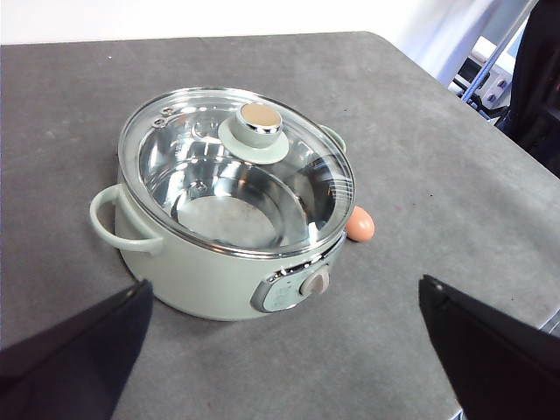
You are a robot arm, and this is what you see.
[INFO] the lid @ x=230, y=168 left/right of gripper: Left.
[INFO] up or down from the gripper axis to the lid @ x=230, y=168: Down.
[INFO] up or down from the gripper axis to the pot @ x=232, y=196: Down.
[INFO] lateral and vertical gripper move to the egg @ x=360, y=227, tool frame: Right: 10.3cm and down: 14.4cm.
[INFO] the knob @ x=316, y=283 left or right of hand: Right.
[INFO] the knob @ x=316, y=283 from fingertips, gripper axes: Right: 2.8cm, down: 12.4cm and forward: 21.2cm.
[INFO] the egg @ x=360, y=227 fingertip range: 43.1cm.
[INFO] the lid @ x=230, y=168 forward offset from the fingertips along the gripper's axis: 37.3cm.
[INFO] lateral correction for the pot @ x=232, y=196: Left: 7.2cm.
